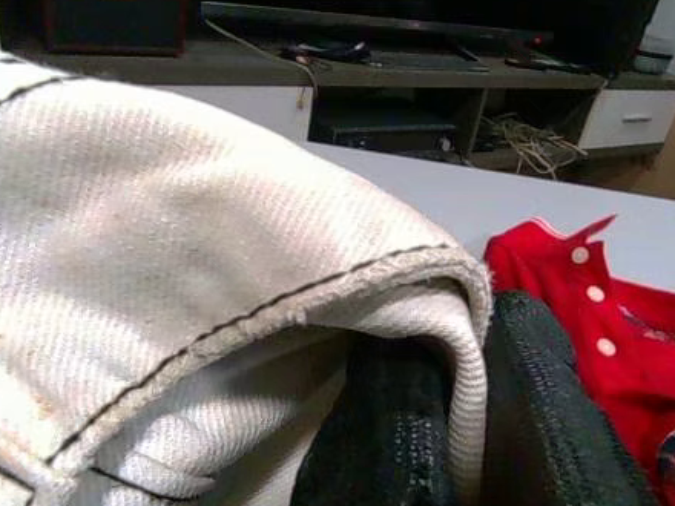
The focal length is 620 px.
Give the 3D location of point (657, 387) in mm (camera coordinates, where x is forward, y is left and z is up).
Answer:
(322, -174, -73)

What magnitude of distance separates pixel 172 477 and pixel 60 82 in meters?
0.044

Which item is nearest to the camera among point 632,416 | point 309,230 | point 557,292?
point 309,230

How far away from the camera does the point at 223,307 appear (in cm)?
6.7

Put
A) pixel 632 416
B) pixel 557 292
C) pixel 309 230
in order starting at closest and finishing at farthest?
pixel 309 230 → pixel 632 416 → pixel 557 292

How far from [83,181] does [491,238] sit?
1.561 feet

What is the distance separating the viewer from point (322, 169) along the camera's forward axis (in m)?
0.070

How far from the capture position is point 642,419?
1.048 feet

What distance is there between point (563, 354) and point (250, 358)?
0.121 ft

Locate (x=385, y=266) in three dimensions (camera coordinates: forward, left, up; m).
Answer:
(0.063, -0.005, -0.001)

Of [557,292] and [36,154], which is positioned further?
[557,292]

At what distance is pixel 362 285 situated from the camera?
6.3 cm

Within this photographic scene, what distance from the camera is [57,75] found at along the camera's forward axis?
67 mm

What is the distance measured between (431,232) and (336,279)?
0.042ft

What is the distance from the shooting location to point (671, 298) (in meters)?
0.432

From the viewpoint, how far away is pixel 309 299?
64 mm

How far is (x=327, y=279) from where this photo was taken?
0.209 feet

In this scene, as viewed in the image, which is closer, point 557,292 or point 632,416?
point 632,416

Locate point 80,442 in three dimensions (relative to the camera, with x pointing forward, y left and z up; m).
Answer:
(0.065, 0.026, -0.019)

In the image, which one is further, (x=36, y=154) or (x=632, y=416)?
(x=632, y=416)

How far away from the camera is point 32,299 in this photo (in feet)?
0.220
